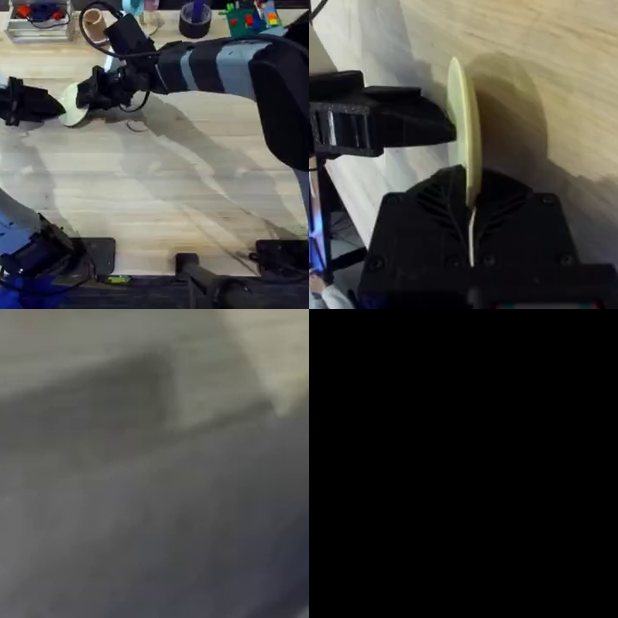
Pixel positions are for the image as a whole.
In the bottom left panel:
* **pixel (103, 615) camera distance:** 12 cm
* **line length pixel (214, 435) to pixel (94, 608):** 3 cm
* **foreground pick, pixel (264, 617) vs pixel (185, 543):** Pixel (185, 543)
* **pixel (132, 593) depth estimate:** 12 cm
* **camera-to-pixel (176, 581) distance:** 13 cm
* **Euclidean pixel (132, 593)–pixel (264, 617):** 4 cm
